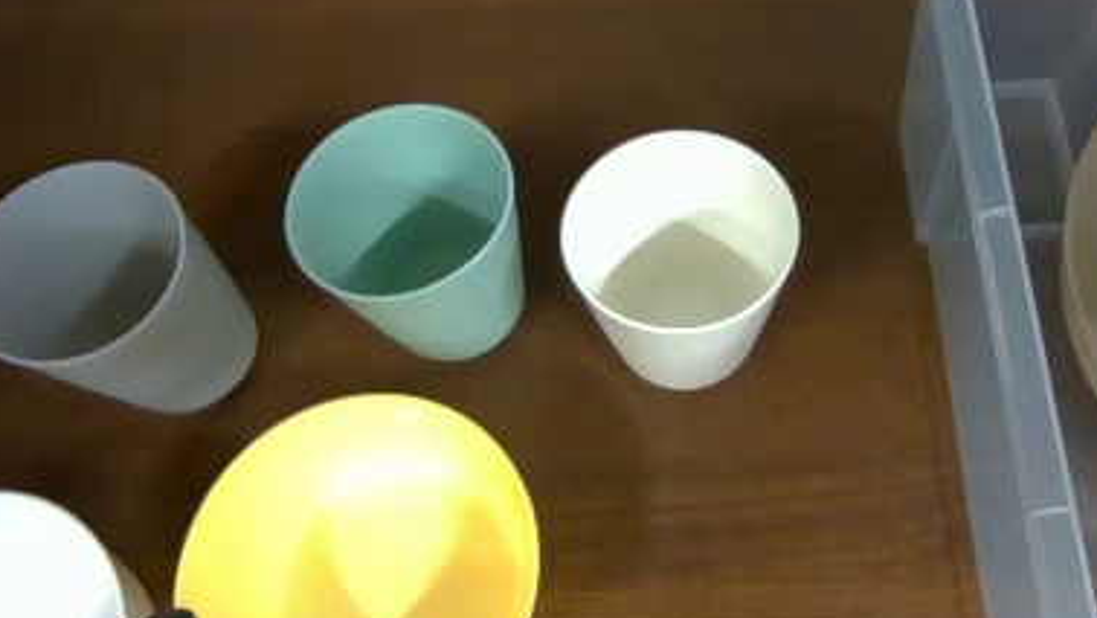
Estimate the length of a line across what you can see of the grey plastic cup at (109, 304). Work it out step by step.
Real size ≈ 7.6 cm
Opposite edges: (82, 387), (152, 175)
Apparent size = √((152 − 82)² + (387 − 175)²) = 223 px
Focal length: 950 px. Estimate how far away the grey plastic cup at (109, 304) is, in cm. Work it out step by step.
Depth = focal length × real size / apparent size = 950 × 7.6 / 223 = 32.4 cm
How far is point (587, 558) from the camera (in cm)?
35.1
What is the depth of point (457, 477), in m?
0.352
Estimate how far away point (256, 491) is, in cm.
32.7
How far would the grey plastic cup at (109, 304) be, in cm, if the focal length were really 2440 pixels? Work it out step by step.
Depth = focal length × real size / apparent size = 2440 × 7.6 / 223 = 83.2 cm
